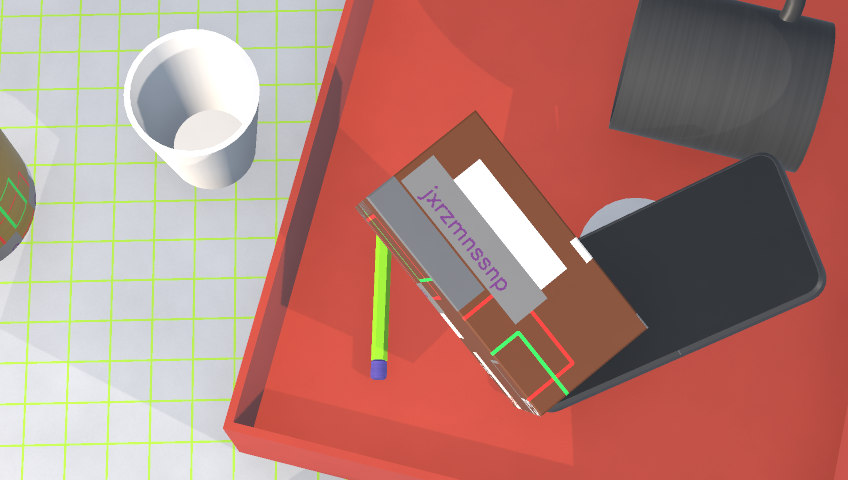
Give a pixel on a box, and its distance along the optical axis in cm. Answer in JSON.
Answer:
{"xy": [501, 266], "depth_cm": 76.2}

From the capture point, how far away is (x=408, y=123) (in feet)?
2.989

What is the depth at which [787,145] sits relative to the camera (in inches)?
33.37

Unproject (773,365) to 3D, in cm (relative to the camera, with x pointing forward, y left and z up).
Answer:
(87.6, -18.0, -6.5)

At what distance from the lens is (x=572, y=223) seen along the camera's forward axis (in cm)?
89.6

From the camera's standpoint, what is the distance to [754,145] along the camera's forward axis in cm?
85.3

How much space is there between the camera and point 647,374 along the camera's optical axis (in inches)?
34.43

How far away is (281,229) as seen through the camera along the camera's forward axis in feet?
2.691

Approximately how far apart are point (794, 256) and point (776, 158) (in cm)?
7.3

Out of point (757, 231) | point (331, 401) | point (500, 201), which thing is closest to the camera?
point (500, 201)

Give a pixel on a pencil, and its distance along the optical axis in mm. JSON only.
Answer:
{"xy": [380, 311], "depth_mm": 875}

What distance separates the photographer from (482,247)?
762 mm

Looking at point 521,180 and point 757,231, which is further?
point 757,231

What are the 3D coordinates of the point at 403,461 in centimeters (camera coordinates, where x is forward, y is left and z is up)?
(86.2, 1.0, -11.2)

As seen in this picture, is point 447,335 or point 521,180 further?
point 447,335

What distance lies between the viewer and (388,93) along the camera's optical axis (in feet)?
3.004

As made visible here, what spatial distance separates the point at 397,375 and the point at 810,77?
256 millimetres

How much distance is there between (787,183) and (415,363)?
210 millimetres

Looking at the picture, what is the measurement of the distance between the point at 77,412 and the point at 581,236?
274mm
